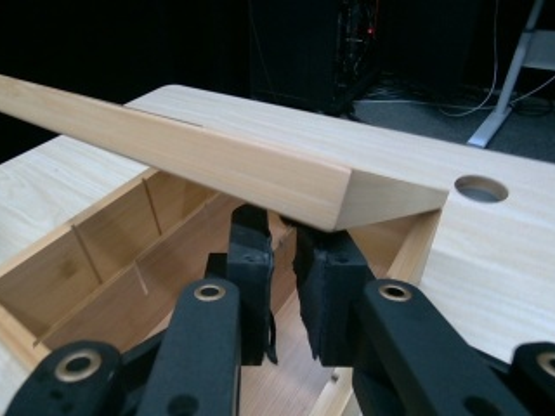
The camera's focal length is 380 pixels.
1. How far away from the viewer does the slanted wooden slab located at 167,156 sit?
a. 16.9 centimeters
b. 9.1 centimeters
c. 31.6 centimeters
b
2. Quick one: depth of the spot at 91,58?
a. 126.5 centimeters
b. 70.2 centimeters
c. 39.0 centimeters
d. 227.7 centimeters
a
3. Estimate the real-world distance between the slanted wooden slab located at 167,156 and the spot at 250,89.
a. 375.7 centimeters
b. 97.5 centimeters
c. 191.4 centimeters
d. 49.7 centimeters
c
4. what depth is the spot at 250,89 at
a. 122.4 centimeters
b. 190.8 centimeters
b
